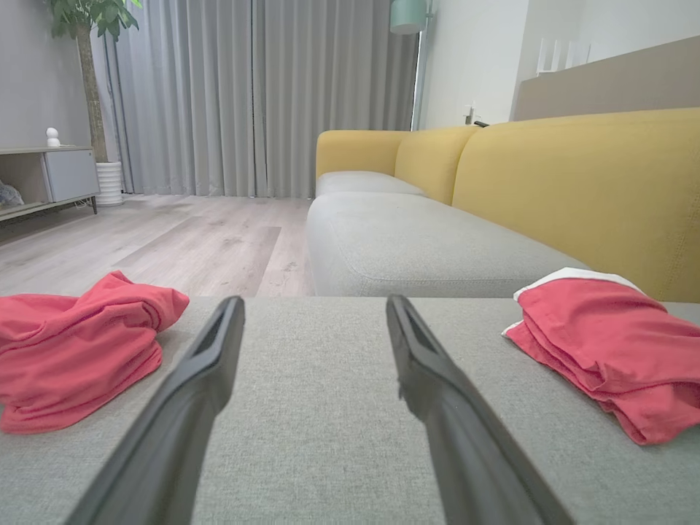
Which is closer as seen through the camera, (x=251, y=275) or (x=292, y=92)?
(x=251, y=275)

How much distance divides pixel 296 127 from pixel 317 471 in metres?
3.693

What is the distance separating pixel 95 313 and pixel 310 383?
0.607 feet

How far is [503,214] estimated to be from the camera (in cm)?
129.7

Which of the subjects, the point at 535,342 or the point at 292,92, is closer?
the point at 535,342

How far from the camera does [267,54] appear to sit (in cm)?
334.5

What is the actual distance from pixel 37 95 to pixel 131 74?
3.543 ft

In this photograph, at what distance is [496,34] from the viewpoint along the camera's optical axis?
80.37 inches

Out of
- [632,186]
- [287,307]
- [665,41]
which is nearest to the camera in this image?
[287,307]

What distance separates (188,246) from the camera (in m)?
1.907

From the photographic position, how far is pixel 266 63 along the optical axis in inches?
132.48

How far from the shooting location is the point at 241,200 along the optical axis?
3.437 m

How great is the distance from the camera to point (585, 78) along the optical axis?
1.404 metres

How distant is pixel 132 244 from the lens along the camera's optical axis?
1.895 meters

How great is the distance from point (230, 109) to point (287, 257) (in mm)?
2333

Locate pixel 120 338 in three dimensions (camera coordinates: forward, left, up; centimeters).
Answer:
(27.4, 19.0, -6.3)

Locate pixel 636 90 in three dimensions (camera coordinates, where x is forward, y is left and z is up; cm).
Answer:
(117.7, -88.7, 53.2)

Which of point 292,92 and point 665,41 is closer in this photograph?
point 665,41

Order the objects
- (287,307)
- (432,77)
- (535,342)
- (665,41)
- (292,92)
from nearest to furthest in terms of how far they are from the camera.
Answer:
(535,342), (287,307), (665,41), (432,77), (292,92)

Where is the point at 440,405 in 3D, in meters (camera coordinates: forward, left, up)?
(0.075, -0.019, -0.030)

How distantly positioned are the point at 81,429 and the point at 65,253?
76.28 inches

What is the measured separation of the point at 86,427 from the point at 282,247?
5.895 ft

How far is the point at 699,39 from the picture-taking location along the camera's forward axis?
0.973m
